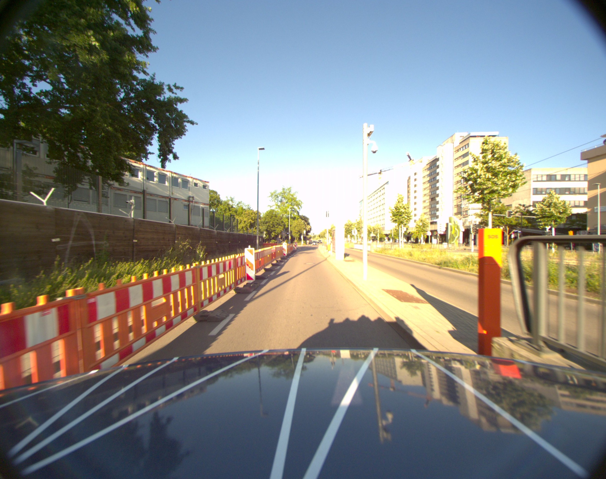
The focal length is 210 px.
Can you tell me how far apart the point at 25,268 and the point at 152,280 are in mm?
2763

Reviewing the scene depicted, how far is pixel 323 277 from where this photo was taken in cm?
908

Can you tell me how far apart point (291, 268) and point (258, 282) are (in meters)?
3.86

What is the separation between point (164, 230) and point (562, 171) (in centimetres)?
9121

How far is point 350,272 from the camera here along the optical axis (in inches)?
380

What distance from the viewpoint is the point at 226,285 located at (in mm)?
5677

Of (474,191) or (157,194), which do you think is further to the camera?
(157,194)

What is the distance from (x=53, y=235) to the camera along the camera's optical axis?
5.43 m

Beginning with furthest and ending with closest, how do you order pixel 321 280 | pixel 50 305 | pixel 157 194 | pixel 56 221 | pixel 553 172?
pixel 553 172, pixel 157 194, pixel 321 280, pixel 56 221, pixel 50 305

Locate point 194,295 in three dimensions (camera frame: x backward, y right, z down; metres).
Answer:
(-4.15, -2.14, 1.05)

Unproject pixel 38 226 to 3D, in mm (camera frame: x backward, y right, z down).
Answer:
(-5086, -6338, -380)

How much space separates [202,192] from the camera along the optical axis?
2577 cm

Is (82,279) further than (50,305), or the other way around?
(82,279)

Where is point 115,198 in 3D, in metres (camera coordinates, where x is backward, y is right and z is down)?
(-18.37, -16.33, -3.73)

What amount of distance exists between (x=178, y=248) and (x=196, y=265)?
3.71ft

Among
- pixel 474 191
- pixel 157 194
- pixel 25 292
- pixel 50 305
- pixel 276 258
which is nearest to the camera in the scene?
pixel 50 305

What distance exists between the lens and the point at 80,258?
6.04 metres

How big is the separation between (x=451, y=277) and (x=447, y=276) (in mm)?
390

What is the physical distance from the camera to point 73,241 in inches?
231

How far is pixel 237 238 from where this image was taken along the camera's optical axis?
19.7 m

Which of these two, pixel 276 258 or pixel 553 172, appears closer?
pixel 276 258

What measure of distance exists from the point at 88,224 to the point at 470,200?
14.8m

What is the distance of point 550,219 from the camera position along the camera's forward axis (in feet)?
64.7
